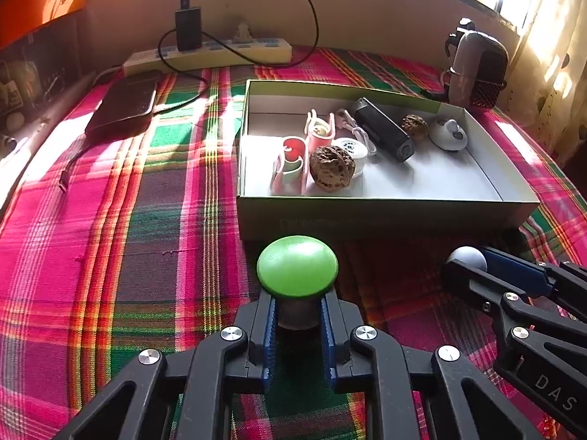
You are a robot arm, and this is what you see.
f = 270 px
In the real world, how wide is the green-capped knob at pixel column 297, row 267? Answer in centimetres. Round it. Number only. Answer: 3
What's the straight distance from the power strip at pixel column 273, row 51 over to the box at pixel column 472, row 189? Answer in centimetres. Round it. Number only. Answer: 32
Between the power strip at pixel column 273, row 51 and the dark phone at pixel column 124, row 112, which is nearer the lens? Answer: dark phone
